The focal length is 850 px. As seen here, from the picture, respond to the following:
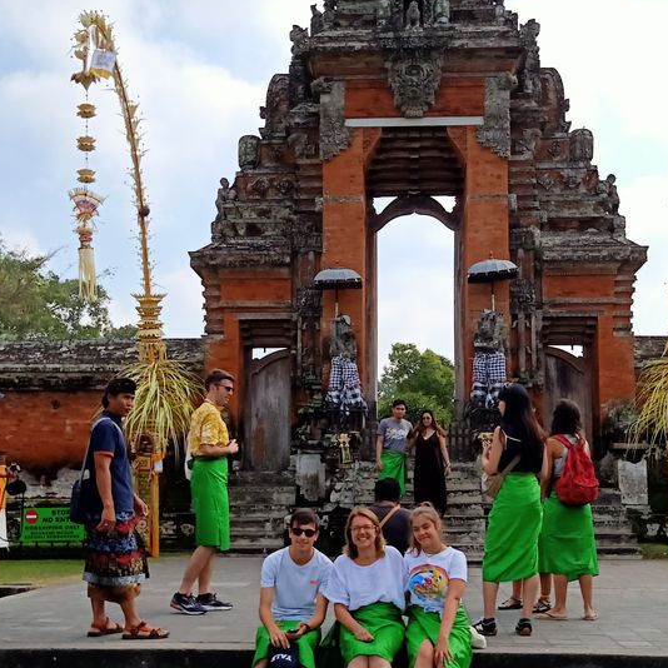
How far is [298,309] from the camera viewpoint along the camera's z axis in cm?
1486

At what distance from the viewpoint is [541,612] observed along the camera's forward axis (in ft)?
20.7

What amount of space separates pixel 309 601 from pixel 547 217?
40.2 ft

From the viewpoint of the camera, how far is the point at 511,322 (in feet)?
46.4

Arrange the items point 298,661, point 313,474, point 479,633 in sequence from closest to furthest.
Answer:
1. point 298,661
2. point 479,633
3. point 313,474

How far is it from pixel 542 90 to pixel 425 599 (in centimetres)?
1412

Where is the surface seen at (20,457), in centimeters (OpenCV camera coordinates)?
(-559, 221, 1528)

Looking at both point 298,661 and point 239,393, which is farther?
point 239,393

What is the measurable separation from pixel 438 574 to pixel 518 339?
10010 millimetres

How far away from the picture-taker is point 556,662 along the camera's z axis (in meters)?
4.80

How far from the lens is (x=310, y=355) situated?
14.6m

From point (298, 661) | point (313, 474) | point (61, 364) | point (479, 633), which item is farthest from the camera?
point (61, 364)

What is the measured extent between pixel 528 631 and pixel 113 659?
2598mm

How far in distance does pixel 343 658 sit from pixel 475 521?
22.2 ft

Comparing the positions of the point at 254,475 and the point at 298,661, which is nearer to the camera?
the point at 298,661

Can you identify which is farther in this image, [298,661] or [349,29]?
[349,29]

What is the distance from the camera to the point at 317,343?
1465 cm

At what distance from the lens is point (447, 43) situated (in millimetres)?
14224

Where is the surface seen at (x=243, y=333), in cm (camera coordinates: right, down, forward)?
(-171, 0, 1619)

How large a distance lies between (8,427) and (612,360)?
1090cm

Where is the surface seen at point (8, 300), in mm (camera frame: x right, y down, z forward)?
(-11973, -1190, 31886)

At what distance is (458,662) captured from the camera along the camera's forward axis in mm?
4434

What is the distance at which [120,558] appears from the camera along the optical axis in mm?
5367
